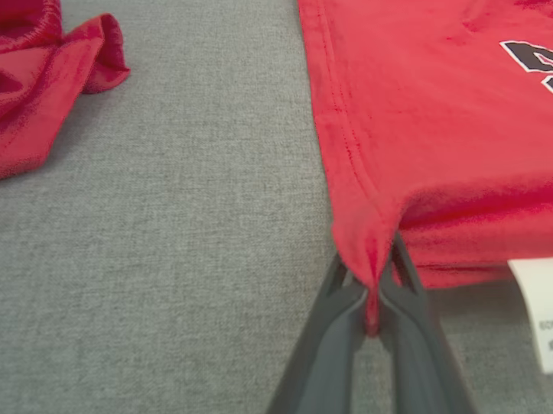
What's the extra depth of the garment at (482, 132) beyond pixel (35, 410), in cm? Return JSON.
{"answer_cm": 5.7}
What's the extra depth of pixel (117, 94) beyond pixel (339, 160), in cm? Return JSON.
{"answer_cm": 3.7}
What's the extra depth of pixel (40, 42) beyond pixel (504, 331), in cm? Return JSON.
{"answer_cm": 7.3}
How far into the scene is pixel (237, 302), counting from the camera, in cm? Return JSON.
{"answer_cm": 13.4}
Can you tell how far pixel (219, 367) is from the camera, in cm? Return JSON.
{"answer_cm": 12.3}
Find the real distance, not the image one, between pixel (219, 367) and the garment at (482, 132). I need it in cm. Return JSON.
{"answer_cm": 16.2}
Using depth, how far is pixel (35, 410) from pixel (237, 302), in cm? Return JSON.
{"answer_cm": 6.4}
